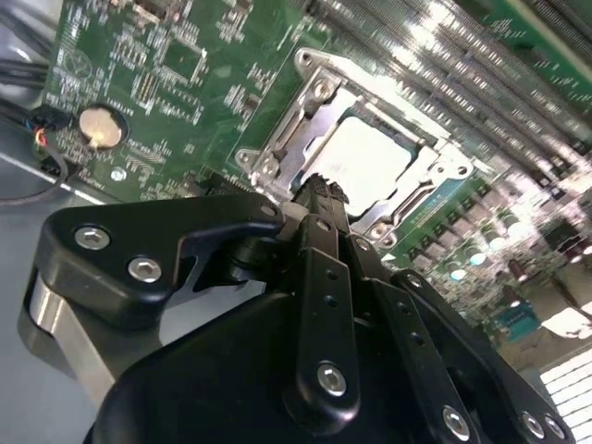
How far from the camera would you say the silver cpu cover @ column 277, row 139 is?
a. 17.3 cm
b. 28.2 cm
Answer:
a
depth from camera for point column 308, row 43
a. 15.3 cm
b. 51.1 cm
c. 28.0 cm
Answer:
a
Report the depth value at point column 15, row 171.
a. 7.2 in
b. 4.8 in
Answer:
a
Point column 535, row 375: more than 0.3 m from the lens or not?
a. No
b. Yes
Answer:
a
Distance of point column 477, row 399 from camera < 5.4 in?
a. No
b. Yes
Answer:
b
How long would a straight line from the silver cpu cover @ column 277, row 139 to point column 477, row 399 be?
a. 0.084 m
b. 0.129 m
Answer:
b
